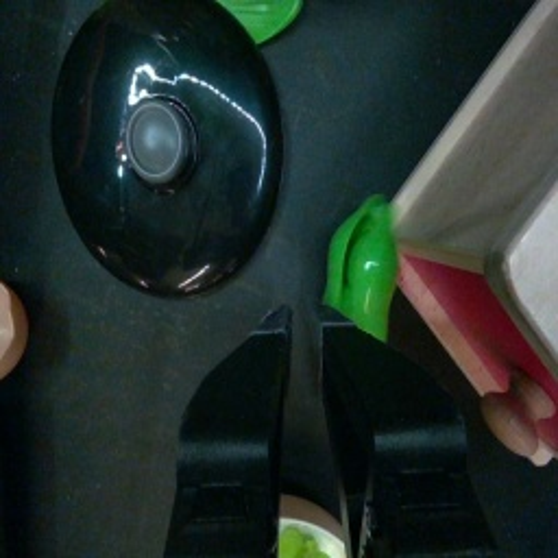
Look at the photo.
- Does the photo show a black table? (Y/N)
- Y.
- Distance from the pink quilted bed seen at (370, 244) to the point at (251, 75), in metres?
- I don't see any pink quilted bed in this image.
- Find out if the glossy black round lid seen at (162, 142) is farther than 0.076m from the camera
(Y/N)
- Y.
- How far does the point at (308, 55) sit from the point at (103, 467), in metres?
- Roughly 0.207m.
